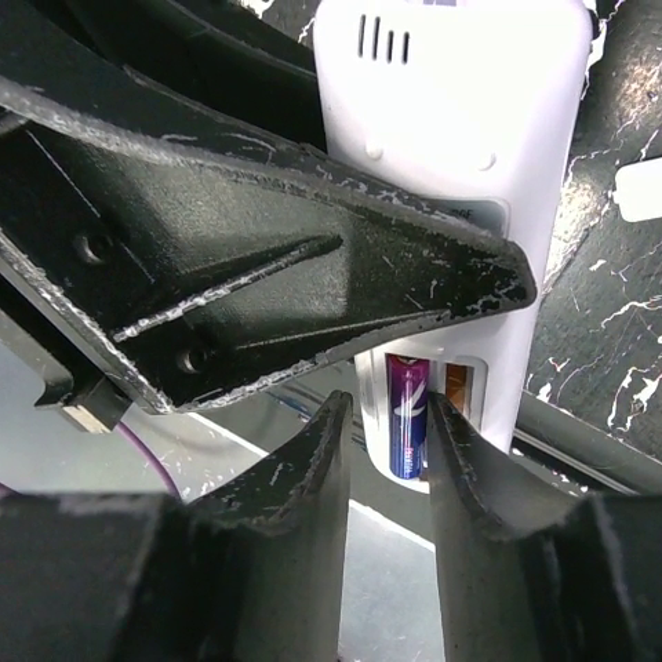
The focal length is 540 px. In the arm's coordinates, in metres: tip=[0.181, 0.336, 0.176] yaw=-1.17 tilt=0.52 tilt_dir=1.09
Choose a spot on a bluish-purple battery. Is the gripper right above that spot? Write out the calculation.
Bluish-purple battery: at (407, 411)
Going straight down, the gripper lands at: (390, 407)
Error right in the image ≈ 0.008 m
Error up in the image ≈ 0.005 m
Image right, in the arm's axes = (cos(yaw), sin(yaw)) = (cos(-1.17), sin(-1.17)) = (0.390, -0.921)
Image up, in the arm's axes = (-sin(yaw), cos(yaw)) = (0.921, 0.390)
Move = error right × image right + error up × image up = 0.008 × (0.390, -0.921) + 0.005 × (0.921, 0.390) = (0.008, -0.005) m
Target = tip + move = (0.181, 0.336) + (0.008, -0.005) = (0.189, 0.331) m
Length of the move = √(0.008² + (-0.005)²) = 0.009 m
Lined up (within 0.02 m)? 0.009 < 0.02, so yes
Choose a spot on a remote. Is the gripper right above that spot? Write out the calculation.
Remote: at (459, 111)
Going straight down, the gripper lands at: (390, 407)
Error right in the image ≈ 0.023 m
Error up in the image ≈ 0.078 m
Image right, in the arm's axes = (cos(yaw), sin(yaw)) = (cos(-1.17), sin(-1.17)) = (0.390, -0.921)
Image up, in the arm's axes = (-sin(yaw), cos(yaw)) = (0.921, 0.390)
Move = error right × image right + error up × image up = 0.023 × (0.390, -0.921) + 0.078 × (0.921, 0.390) = (0.081, 0.009) m
Target = tip + move = (0.181, 0.336) + (0.081, 0.009) = (0.262, 0.345) m
Length of the move = √(0.081² + 0.009²) = 0.081 m
Lined up (within 0.02 m)? 0.081 ≥ 0.02, so no
